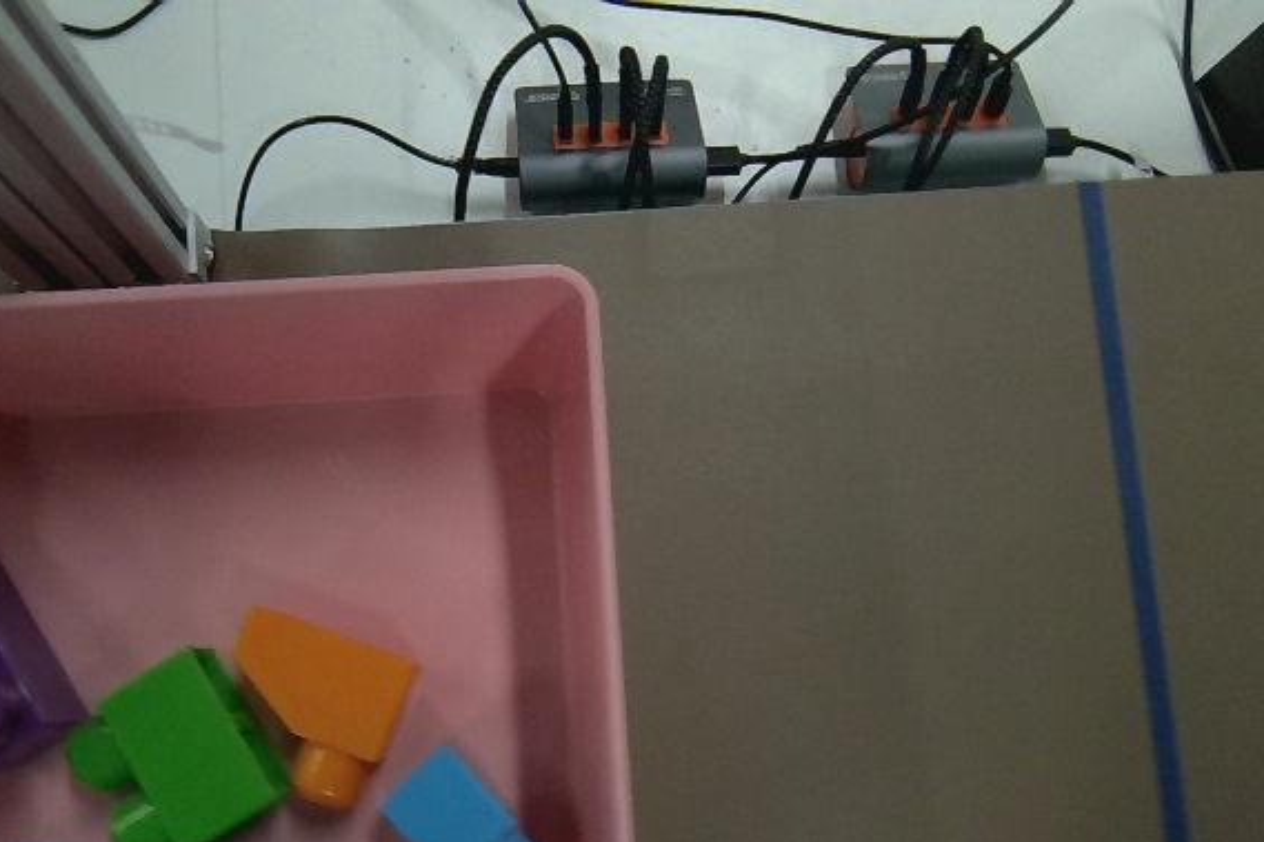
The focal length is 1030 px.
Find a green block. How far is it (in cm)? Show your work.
Location: (181, 734)
Edge pixels: (124, 684), (217, 838)
Size in pixels = √((217 − 124)² + (838 − 684)²) = 180 px
Real size ≈ 6.3 cm
Depth = focal length × real size ÷ size in pixels = 1030 × 6.3 ÷ 180 = 36.0 cm
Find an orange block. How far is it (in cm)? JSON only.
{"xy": [338, 689], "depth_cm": 36.6}
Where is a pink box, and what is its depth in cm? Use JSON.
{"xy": [367, 456], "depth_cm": 40.8}
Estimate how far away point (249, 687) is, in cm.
38.9
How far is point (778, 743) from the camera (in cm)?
39.8
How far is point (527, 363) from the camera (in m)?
0.386
